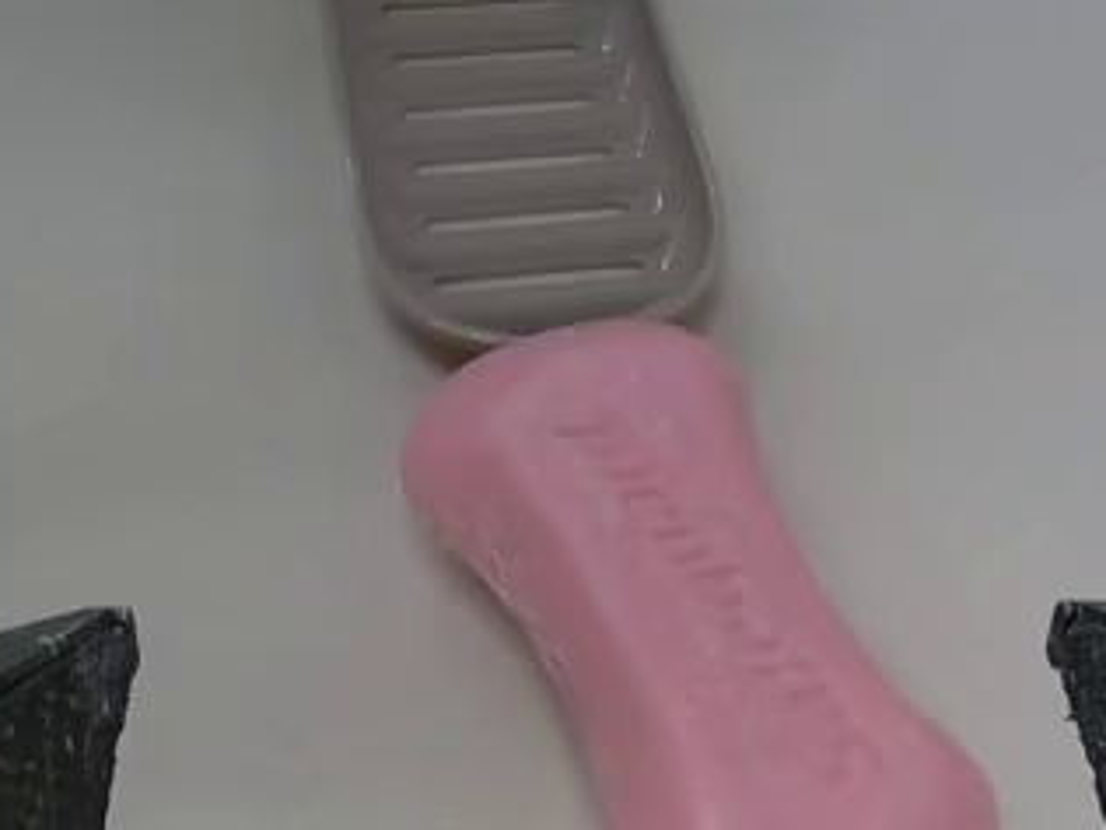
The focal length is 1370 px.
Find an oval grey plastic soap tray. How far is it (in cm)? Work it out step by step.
Position in the image: (523, 110)
Edges: (349, 134), (674, 79)
Size in pixels = √((674 − 349)² + (134 − 79)²) = 330 px
Actual size ≈ 5.2 cm
Depth = focal length × actual size / size in pixels = 1370 × 5.2 / 330 = 21.6 cm
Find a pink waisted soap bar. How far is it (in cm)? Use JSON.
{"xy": [705, 667], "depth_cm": 14.5}
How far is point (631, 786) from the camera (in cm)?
14.5
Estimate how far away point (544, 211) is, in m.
0.202
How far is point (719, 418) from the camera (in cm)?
16.5
